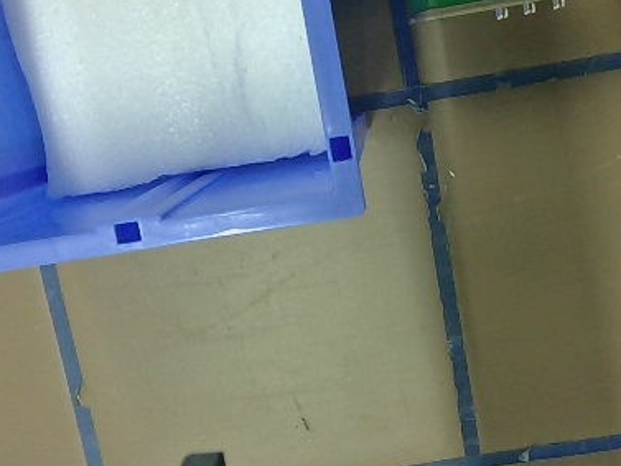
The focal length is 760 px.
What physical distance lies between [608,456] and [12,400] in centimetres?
38.5

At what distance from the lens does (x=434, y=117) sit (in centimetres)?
45.0

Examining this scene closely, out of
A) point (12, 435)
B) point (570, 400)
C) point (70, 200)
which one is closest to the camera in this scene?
point (70, 200)

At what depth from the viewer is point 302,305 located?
484 millimetres

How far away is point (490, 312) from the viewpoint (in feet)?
1.55

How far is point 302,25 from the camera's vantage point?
16.32 inches

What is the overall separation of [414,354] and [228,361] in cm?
11.8

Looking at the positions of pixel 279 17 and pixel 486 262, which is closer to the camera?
pixel 279 17

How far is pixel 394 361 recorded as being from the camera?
0.49 meters

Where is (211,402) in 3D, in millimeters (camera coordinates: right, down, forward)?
(-62, 108, 504)

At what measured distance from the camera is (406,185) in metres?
0.46

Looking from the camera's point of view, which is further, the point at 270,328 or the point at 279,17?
the point at 270,328

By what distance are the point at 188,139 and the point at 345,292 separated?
134mm

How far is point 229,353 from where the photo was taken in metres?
0.50

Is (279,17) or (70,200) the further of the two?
(70,200)

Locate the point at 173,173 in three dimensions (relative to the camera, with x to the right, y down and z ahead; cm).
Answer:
(-7.6, -3.4, 44.0)

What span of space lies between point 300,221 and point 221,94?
0.13 m

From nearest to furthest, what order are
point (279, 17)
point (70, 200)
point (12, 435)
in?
point (279, 17)
point (70, 200)
point (12, 435)

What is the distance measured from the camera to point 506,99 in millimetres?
443

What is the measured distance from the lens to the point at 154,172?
0.44 m

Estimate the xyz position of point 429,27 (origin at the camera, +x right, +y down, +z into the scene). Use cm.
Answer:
(6.9, -12.1, 43.9)

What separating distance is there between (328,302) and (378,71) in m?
0.15

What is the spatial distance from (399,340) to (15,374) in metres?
0.24
